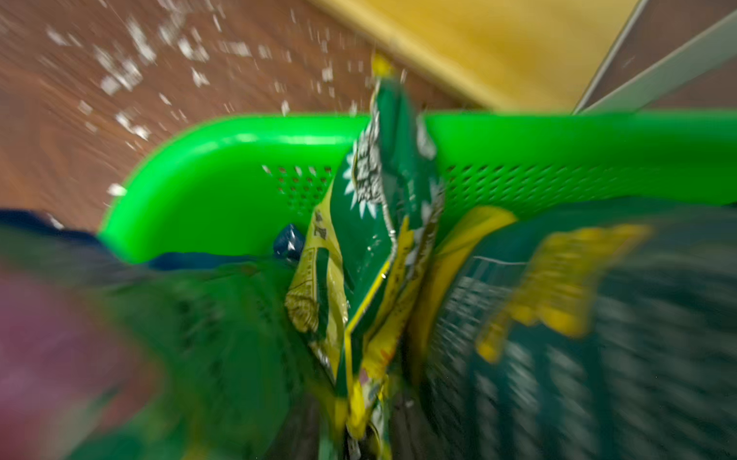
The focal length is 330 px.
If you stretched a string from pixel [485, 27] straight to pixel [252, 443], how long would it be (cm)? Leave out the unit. 23.5
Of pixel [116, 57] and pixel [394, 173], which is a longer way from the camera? pixel [116, 57]
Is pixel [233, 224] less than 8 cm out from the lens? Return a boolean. false
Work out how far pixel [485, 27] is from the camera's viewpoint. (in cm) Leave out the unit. 20.6
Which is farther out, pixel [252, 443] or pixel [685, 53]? pixel [685, 53]
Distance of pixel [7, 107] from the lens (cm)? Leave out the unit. 23.0
